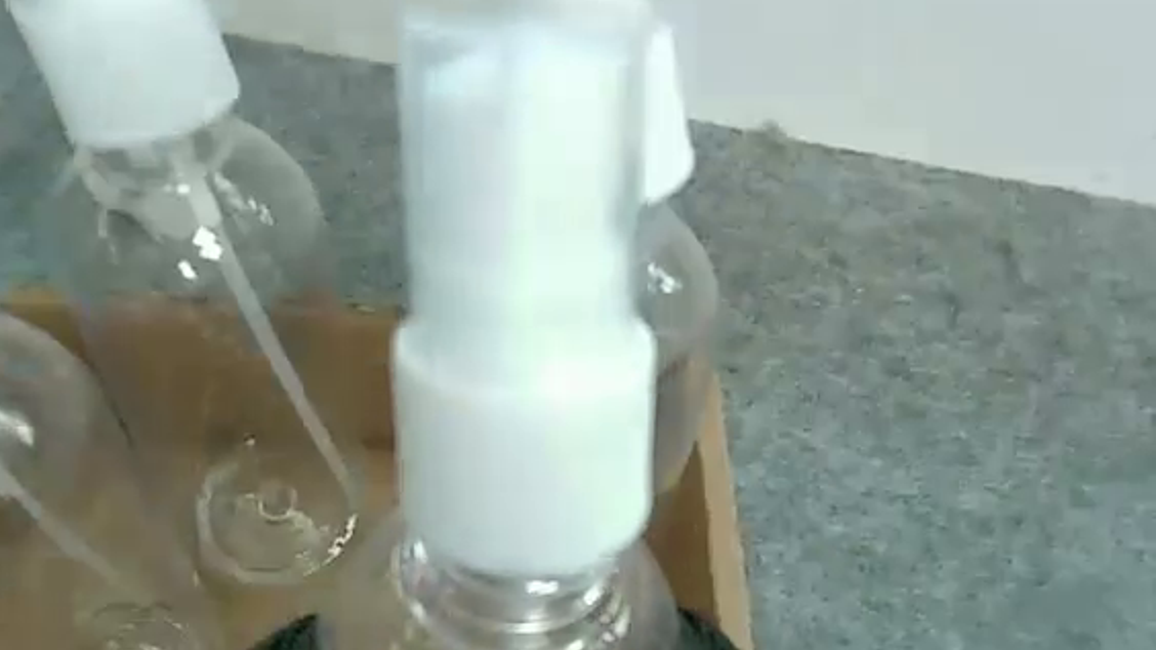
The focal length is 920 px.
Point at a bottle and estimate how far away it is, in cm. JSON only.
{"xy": [187, 228], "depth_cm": 13.0}
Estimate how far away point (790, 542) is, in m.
0.212
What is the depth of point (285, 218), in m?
0.142
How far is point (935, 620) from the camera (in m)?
0.203
